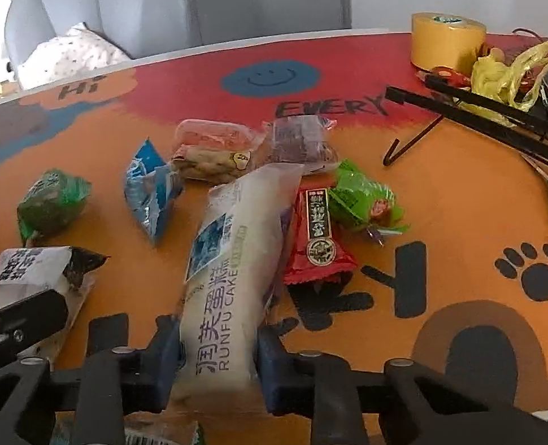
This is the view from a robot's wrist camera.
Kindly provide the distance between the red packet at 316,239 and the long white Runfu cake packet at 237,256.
That's roughly 2.1 inches.
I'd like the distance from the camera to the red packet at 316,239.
The red packet at 316,239 sits about 7.5 inches away.
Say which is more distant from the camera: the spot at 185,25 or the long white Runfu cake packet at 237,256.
My answer is the spot at 185,25.
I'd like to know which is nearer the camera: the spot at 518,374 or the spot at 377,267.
The spot at 518,374 is closer.
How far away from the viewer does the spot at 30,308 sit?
5.4 inches from the camera.
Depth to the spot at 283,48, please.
I'd say 18.2 inches.
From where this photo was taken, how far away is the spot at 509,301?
I'd estimate 7.4 inches.
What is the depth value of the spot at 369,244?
Approximately 8.9 inches.
